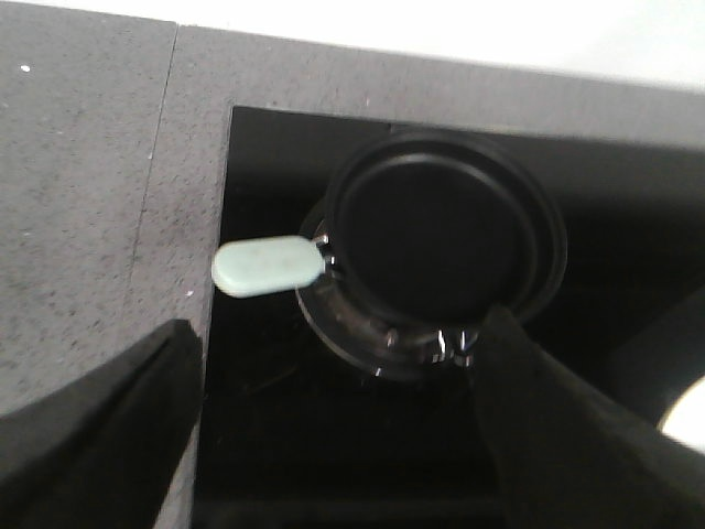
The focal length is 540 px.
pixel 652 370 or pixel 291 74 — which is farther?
pixel 291 74

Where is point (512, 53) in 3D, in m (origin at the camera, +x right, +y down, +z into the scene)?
(0.173, -0.202, 0.590)

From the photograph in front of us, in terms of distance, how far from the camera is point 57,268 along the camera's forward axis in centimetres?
39.9

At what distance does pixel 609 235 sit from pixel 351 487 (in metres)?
0.319

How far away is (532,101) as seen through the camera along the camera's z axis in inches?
23.15

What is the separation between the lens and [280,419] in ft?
1.204

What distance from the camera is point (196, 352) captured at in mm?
109

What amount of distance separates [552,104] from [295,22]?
28.7cm

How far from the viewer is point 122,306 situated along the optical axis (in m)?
0.392

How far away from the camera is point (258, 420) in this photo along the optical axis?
0.364 meters

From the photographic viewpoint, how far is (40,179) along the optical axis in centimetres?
43.5

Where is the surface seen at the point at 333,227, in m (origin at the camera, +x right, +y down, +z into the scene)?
(-0.013, -0.008, 0.357)

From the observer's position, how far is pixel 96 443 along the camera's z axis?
7.4 cm

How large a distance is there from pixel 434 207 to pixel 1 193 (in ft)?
1.095

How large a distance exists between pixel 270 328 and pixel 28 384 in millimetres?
160

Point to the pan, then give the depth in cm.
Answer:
(441, 236), 38.2 cm

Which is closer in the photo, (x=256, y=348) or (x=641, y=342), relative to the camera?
(x=256, y=348)

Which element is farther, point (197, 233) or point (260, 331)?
point (197, 233)
